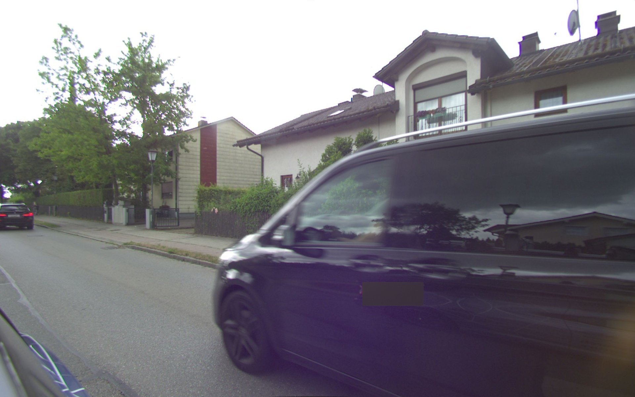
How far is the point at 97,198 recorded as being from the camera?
23862 mm

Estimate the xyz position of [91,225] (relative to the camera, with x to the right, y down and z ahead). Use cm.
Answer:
(-1472, 181, 2200)

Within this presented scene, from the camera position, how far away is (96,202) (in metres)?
24.1

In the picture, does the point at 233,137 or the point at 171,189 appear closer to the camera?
the point at 171,189

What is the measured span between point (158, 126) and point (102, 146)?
12.4 feet

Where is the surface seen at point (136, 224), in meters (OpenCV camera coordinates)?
(-11.37, 1.70, 21.27)

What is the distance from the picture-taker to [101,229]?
62.6ft

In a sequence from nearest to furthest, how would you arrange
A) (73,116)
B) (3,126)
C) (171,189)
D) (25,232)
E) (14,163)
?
(25,232) < (73,116) < (171,189) < (14,163) < (3,126)

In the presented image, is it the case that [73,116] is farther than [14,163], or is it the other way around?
[14,163]

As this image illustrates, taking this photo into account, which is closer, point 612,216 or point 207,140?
point 612,216

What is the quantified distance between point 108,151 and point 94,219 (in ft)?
17.6

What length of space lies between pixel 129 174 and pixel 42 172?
22510mm

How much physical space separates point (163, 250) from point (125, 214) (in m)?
12.9

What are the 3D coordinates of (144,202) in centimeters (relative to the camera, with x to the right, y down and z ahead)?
(-1269, 42, 2484)

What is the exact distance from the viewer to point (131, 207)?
68.2ft

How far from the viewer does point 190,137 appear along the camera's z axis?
2318cm

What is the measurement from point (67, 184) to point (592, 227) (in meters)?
44.1

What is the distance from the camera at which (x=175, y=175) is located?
23587mm

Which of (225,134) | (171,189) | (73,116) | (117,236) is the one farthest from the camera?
(225,134)

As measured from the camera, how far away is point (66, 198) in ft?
100

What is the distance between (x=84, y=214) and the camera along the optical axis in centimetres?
2658

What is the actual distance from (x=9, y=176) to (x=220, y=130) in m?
30.7

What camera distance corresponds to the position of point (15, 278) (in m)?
6.47
